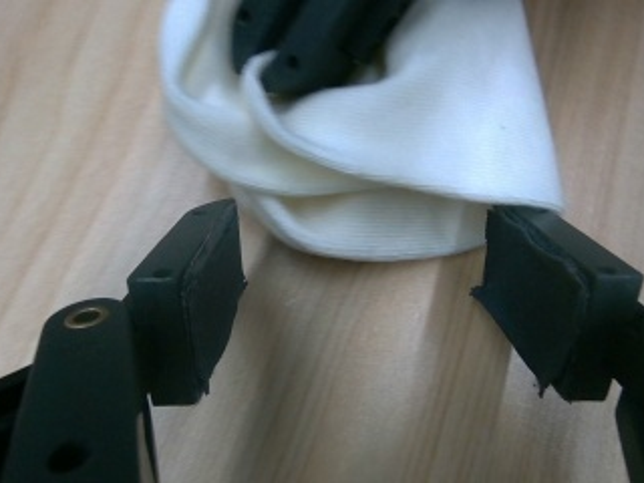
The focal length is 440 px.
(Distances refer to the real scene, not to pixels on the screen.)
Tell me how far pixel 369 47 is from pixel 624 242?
82mm

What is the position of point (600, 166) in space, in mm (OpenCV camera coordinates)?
(76, -21, 116)

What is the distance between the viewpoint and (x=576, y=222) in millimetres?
111

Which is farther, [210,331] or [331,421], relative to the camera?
[331,421]

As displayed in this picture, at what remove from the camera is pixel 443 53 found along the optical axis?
8.1 cm

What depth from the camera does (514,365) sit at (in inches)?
3.90

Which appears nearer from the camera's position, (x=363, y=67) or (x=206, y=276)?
(x=206, y=276)

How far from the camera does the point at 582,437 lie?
0.093m

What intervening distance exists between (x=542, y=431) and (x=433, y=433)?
0.024 meters

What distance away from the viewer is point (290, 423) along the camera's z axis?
9.7 centimetres

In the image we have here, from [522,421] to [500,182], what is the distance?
55mm

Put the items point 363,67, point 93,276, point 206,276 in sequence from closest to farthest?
point 206,276 → point 363,67 → point 93,276

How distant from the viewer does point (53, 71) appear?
0.438 ft

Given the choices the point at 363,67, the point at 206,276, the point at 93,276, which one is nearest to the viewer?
the point at 206,276

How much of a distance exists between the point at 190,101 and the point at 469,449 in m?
0.096

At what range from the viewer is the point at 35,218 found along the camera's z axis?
117mm

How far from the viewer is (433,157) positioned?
7.9cm

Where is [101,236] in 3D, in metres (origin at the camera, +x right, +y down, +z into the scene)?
(-0.057, -0.001, 0.114)

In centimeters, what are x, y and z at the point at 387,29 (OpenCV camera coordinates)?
(1.3, -4.1, 8.3)

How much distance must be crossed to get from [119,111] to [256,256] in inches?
2.43

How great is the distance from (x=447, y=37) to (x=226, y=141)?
0.048 m

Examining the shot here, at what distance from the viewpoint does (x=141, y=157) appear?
12.2 centimetres

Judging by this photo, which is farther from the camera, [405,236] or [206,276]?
[405,236]

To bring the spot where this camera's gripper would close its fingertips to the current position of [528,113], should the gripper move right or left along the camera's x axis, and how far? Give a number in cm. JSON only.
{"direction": "right", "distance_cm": 2.6}

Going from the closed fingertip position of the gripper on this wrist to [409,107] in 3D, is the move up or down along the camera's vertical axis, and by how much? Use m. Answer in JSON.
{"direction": "up", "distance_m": 0.031}

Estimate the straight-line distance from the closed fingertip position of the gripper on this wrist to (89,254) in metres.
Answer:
0.073

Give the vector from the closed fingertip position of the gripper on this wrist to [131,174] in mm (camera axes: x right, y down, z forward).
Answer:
(-66, -25, 8)
